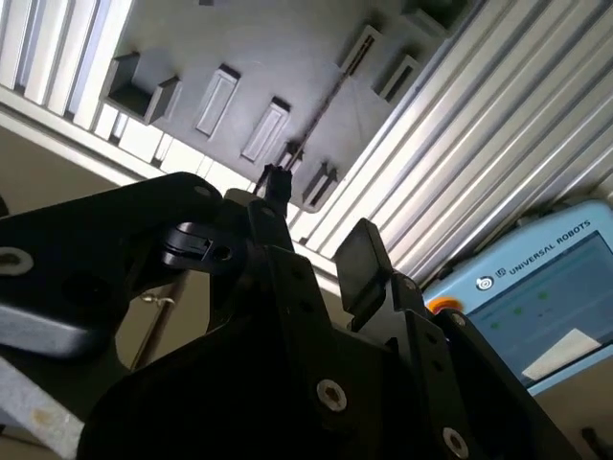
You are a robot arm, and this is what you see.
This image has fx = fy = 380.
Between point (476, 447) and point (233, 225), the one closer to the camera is point (476, 447).
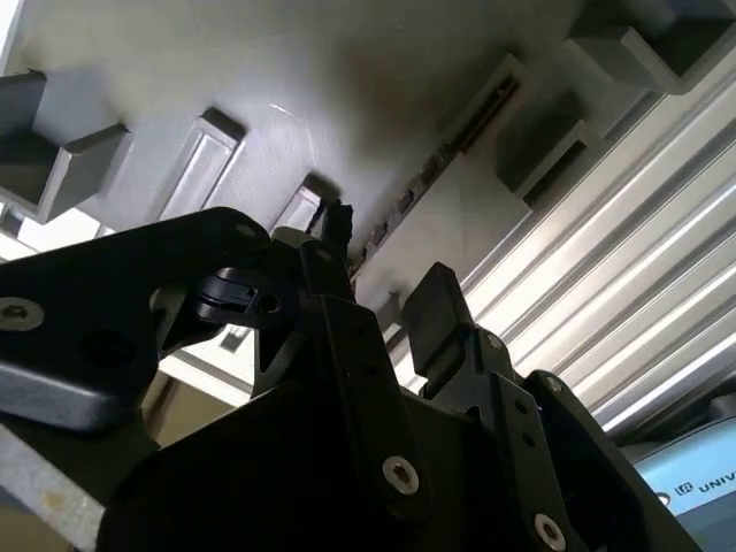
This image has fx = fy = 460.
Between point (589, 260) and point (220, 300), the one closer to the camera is point (220, 300).
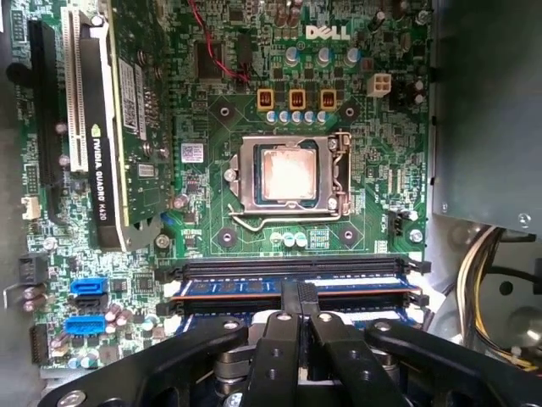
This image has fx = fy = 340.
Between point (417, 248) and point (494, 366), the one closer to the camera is point (494, 366).
